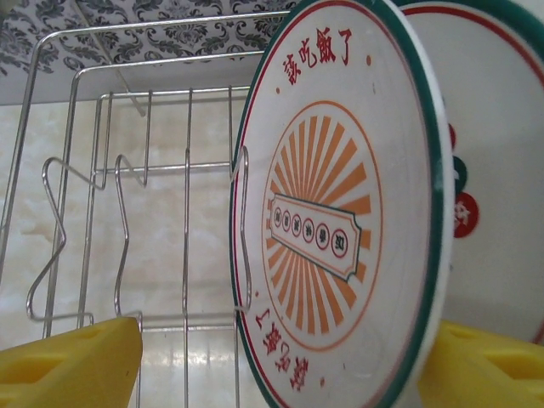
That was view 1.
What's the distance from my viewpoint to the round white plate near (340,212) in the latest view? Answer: 12.8cm
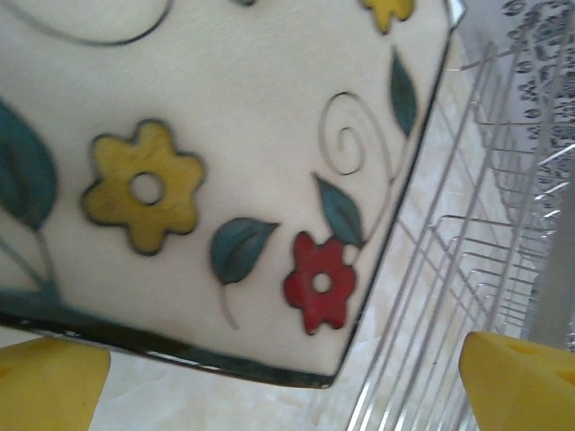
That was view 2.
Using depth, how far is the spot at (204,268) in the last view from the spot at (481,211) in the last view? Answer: 37.5cm
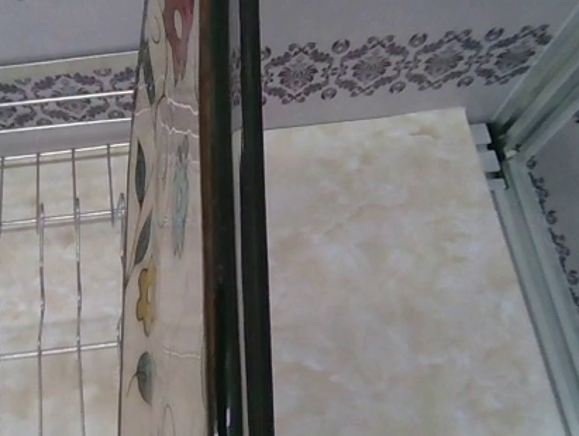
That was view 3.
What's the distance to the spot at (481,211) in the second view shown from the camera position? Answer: 39.4cm
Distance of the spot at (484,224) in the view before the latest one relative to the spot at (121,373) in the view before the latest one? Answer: 41.0cm
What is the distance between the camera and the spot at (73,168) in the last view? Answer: 47.1cm
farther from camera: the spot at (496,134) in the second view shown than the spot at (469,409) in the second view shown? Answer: no
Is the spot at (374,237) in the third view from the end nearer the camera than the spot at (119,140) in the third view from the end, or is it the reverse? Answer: the spot at (374,237) in the third view from the end
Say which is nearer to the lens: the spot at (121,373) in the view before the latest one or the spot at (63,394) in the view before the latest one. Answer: the spot at (63,394) in the view before the latest one
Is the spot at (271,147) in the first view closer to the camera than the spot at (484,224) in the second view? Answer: yes
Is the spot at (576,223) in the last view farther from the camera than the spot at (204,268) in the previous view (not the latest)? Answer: yes
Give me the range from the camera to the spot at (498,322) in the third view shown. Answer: 46.2cm
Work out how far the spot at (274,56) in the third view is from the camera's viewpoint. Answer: 43.1cm
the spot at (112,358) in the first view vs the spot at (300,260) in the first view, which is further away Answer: the spot at (300,260) in the first view
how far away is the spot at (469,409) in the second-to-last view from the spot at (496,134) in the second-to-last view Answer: 34.7cm
